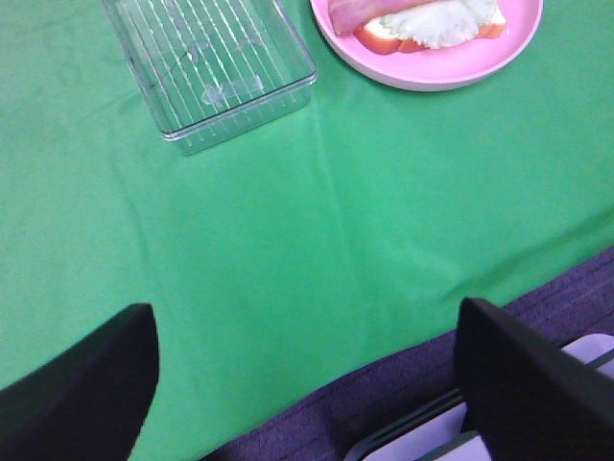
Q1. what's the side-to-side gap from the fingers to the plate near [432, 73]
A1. 4.7 inches right.

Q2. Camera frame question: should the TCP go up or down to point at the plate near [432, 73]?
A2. Up.

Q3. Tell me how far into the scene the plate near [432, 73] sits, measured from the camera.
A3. About 16.8 inches.

